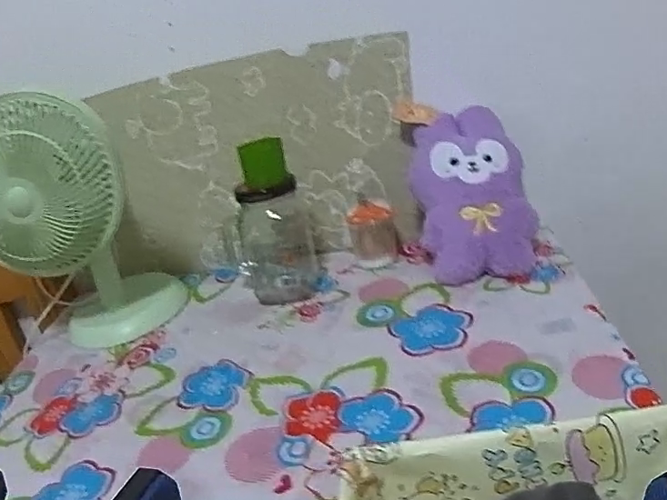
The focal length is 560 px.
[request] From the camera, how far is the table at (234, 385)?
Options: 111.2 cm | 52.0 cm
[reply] 52.0 cm
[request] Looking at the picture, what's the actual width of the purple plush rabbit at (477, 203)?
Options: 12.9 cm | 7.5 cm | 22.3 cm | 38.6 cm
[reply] 12.9 cm
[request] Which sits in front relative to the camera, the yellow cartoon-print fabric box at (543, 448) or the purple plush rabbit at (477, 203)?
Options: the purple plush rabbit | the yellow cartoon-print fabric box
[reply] the yellow cartoon-print fabric box
